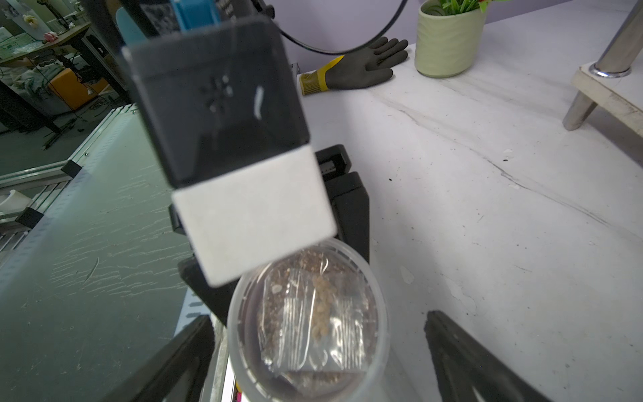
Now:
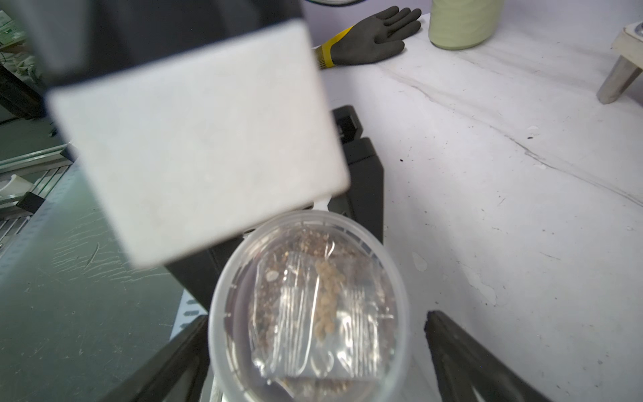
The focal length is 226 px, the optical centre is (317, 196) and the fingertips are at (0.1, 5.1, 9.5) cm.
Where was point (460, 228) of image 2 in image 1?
[443, 243]
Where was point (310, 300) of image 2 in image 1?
[308, 308]
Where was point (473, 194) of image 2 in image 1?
[455, 212]
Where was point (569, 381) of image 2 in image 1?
[540, 384]
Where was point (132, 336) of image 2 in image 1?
[131, 350]
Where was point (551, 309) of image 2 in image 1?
[524, 318]
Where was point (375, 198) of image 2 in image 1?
[362, 223]
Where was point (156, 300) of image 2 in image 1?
[155, 313]
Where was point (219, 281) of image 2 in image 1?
[234, 294]
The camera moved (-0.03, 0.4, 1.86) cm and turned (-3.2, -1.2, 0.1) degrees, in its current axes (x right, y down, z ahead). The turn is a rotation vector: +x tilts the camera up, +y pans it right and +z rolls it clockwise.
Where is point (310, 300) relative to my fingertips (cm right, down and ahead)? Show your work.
Same point in image 1: (308, 308)
Lens distortion: small
Corrected for the turn = (308, 308) rotated by (3.2, 1.2, -0.1) degrees = (313, 293)
Disparity in y = 293 - 300 = -7 px, too small to triangulate
Depth by eye ≈ 7.8 cm
Right of the camera ≈ -0.2 cm
Down from the camera ≈ 3.4 cm
Offset = (right, down, depth) - fingertips = (-0.2, 3.4, 7.8) - (0.1, 5.1, 9.5) = (-0.3, -1.7, -1.7) cm
If I closed now, would that point be between the fingertips? no
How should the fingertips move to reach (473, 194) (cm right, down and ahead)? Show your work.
Same point in image 1: (455, 212)
Lens distortion: small
Corrected for the turn = (455, 212) rotated by (3.2, 1.2, -0.1) degrees = (461, 199)
Disparity in x = 461 - 473 = -12 px
Pixels from centre = 461 - 317 = 144 px
Depth = (focal length × move right - pixels from centre × move ahead) / disparity = (226 × (-0.03) - 144 × 1.86) / (-12) = (-6.78 - 267.84) / (-12) = -274.62 / (-12) = 22.9 cm
Right of the camera = (x - centre x) × depth / focal length = (473 - 317) × 22.9 / 226 = 15.8 cm
Down from the camera = (y - centre y) × depth / focal length = (194 - 196) × 22.9 / 226 = -0.2 cm
Offset = (right, down, depth) - fingertips = (15.8, -0.2, 22.9) - (0.1, 5.1, 9.5) = (15.7, -5.3, 13.4) cm
If I closed now, would that point be between the fingertips? no
